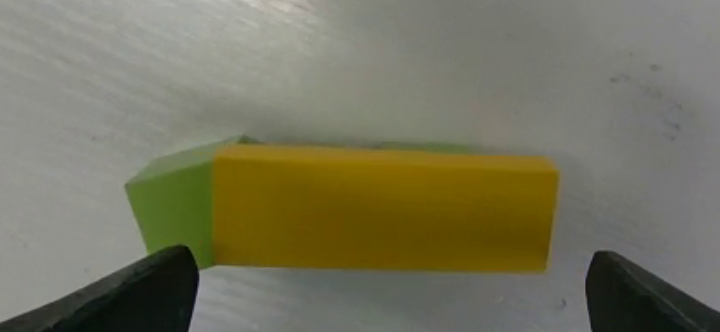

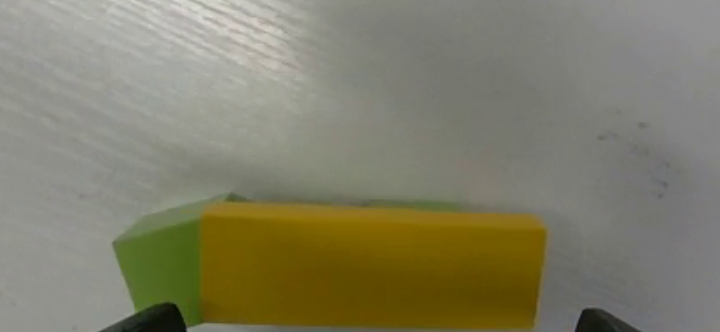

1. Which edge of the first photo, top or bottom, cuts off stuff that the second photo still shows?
top
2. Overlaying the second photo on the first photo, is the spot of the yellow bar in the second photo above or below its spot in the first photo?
below
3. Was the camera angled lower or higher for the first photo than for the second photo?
lower
